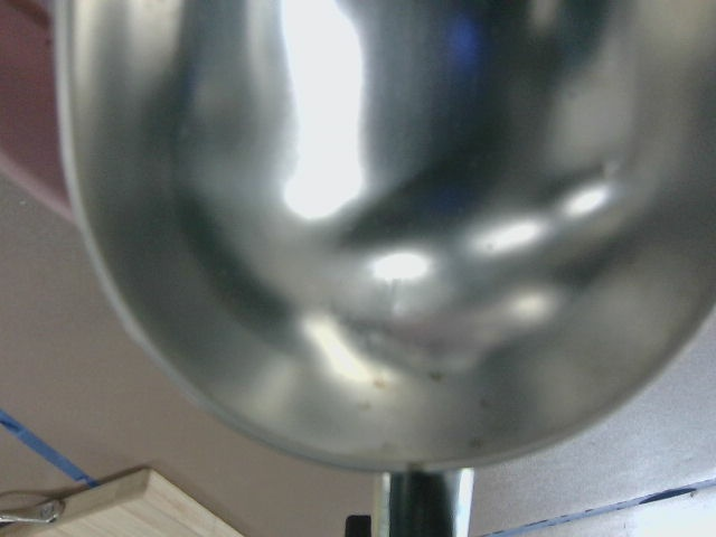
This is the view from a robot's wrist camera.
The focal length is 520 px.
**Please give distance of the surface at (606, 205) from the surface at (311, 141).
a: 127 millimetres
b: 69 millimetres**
b

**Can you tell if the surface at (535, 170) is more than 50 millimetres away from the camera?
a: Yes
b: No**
a

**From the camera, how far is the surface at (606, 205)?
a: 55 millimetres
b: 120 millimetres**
b

